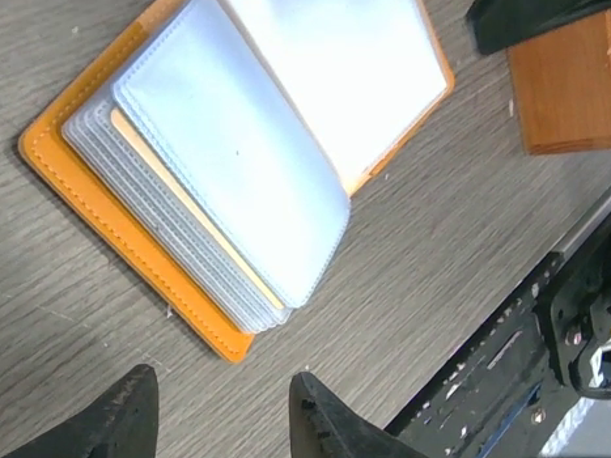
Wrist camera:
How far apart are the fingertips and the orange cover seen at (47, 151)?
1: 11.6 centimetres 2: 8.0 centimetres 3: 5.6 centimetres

2: 8.0 centimetres

